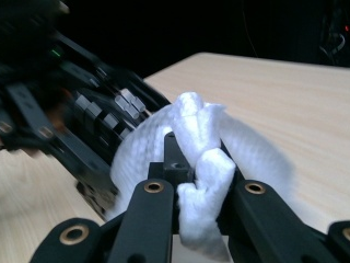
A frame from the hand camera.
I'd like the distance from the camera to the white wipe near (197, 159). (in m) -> approx. 0.082 m
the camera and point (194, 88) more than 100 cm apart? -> no
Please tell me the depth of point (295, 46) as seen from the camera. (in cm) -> approx. 144.8 cm
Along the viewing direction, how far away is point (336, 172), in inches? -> approx. 10.1 in
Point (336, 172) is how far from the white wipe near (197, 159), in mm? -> approx. 240 mm
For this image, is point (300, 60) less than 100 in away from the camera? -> yes
